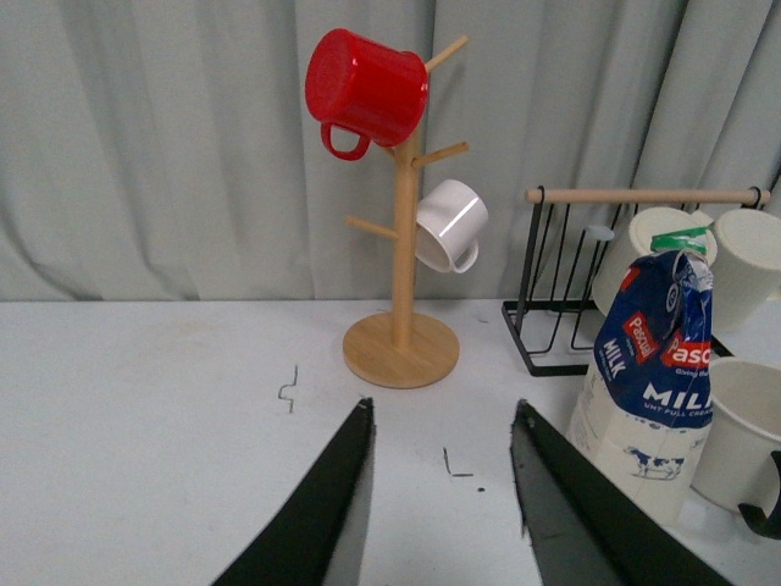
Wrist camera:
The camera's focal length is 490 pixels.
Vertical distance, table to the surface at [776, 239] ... 6.1 in.
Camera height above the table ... 13.2 in.
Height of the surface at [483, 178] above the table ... 6.7 in.
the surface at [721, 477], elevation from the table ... 1.2 in.
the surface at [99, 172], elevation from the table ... 7.0 in.
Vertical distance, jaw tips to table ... 10.4 in.
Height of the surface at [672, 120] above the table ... 9.1 in.
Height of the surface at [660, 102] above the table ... 9.7 in.
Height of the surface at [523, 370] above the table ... 0.0 in.
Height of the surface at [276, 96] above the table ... 9.9 in.
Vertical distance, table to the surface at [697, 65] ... 11.1 in.
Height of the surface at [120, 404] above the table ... 0.0 in.
